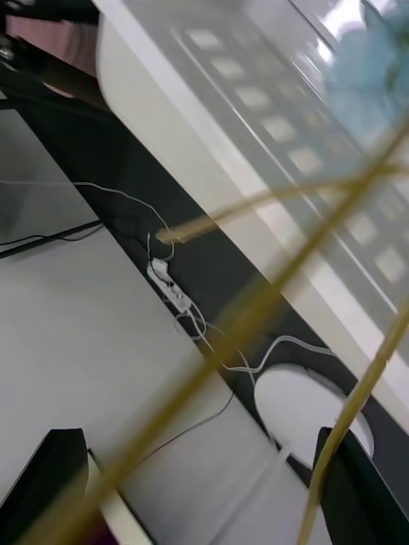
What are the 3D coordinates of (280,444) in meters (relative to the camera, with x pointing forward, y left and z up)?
(1.634, -0.384, -0.849)

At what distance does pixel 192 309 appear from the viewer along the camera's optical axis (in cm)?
174.3

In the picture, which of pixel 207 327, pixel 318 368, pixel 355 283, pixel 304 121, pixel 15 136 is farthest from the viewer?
pixel 15 136

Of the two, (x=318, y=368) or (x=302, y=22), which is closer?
(x=302, y=22)

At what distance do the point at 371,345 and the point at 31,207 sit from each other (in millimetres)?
2062

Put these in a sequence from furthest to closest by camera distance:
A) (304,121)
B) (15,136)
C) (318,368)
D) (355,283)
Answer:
(15,136) > (318,368) > (304,121) > (355,283)

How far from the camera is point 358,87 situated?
0.219 m

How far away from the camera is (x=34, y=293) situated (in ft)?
5.316

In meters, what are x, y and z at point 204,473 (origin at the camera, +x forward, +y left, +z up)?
(1.449, -0.006, -0.880)

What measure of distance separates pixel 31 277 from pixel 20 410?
642mm

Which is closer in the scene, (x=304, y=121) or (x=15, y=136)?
(x=304, y=121)

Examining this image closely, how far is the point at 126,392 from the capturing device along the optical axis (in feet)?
5.046

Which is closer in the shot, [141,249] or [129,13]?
[129,13]

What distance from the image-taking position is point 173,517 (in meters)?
1.308

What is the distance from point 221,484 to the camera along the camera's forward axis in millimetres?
1447

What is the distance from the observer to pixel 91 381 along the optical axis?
149.5 centimetres

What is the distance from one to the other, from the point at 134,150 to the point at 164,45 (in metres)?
1.514

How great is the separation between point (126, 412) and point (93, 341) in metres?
0.371

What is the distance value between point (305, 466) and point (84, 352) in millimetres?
1152

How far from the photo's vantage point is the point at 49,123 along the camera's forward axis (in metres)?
2.079

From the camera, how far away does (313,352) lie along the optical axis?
1286mm

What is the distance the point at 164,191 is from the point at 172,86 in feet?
4.599

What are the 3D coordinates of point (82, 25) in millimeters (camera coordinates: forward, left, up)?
(447, 163, 335)
